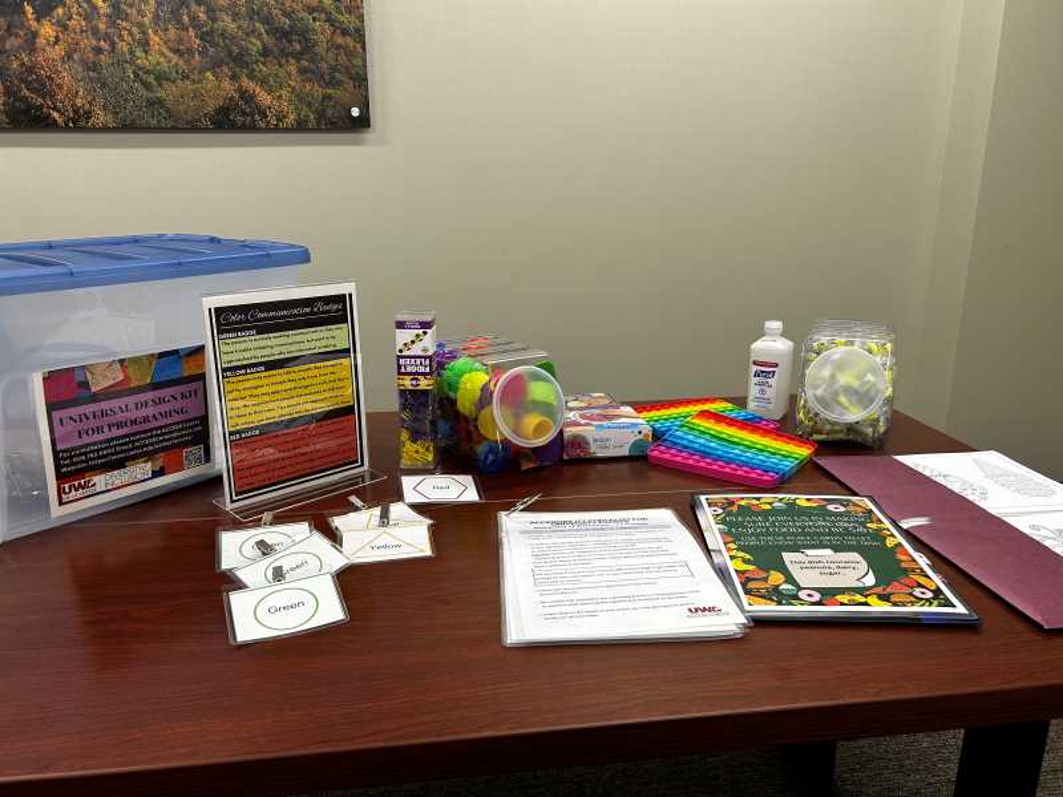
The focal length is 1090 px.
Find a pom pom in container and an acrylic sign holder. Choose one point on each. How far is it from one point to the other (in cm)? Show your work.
Pom pom in container: at (500, 403), depth ~ 144.0 cm
Acrylic sign holder: at (300, 497), depth ~ 139.6 cm
Gap across the image ~ 28.2 cm
Depth gap = 144.0 - 139.6 = 4.4 cm
Straight-line distance = sqrt(gap across the image**2 + depth gap**2) = sqrt(28.2**2 + 4.4**2) = 28.5 cm
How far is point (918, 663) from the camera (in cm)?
107.0
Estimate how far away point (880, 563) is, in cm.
122.2
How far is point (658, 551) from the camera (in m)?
1.25
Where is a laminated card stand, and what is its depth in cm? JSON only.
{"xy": [289, 397], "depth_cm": 138.0}
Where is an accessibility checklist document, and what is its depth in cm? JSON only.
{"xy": [607, 581], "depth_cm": 119.0}
